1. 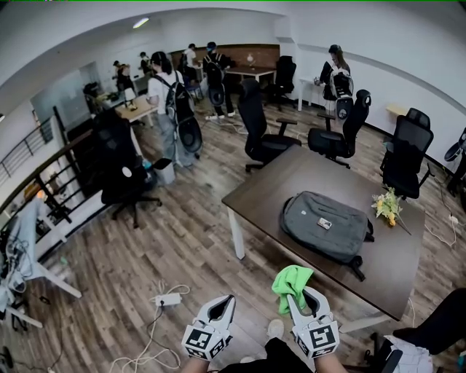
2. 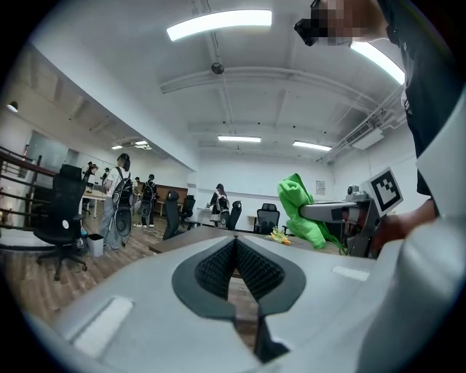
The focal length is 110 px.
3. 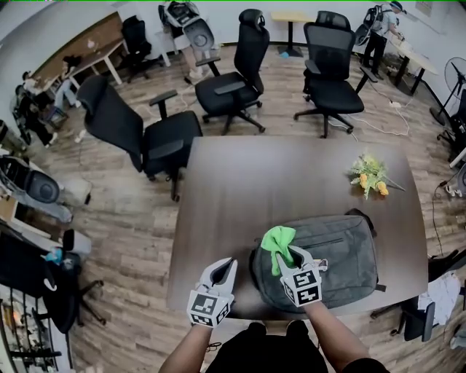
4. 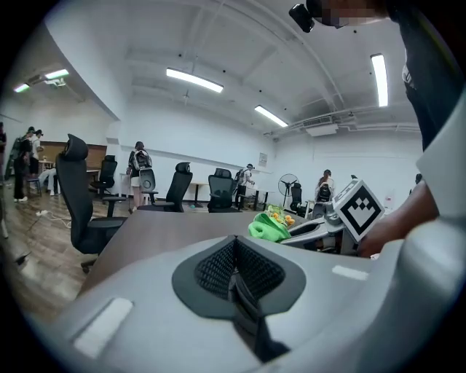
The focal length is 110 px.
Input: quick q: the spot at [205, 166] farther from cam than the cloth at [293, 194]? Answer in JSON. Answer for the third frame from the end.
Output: {"value": true}
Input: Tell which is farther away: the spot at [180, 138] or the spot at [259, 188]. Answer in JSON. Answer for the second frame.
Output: {"value": "spot at [259, 188]"}
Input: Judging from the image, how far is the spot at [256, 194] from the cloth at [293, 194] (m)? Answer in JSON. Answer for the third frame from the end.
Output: {"value_m": 3.89}
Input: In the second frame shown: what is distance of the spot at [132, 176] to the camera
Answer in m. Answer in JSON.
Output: {"value_m": 4.56}
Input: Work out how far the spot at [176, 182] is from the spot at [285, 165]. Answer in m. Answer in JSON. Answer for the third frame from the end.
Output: {"value_m": 4.56}
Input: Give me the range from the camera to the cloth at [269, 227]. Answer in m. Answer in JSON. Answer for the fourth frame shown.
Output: {"value_m": 0.20}
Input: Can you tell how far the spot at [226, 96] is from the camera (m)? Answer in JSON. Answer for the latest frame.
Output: {"value_m": 2.64}
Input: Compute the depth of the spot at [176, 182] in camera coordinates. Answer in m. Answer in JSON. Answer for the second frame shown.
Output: {"value_m": 4.39}
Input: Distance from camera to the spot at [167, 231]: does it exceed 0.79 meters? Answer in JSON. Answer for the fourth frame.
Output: {"value": false}
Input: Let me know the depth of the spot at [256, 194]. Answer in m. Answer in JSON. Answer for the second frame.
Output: {"value_m": 3.99}
